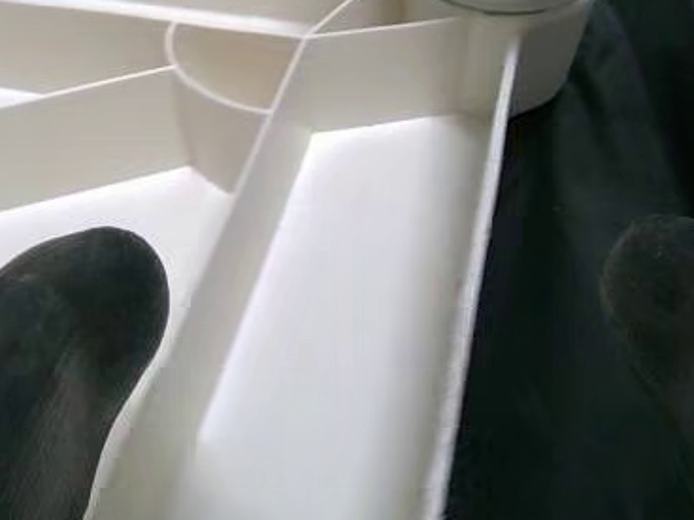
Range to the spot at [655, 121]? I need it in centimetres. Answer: ~23.0 centimetres.
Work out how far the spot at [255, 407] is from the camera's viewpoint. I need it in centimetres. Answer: ~14.4 centimetres.
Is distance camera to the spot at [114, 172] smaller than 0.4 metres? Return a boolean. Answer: True
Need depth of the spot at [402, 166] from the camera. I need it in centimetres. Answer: ~19.1 centimetres.
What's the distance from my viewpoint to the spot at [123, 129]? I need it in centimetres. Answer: ~18.7 centimetres.
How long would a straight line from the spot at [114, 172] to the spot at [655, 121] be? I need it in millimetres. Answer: ~158 millimetres.
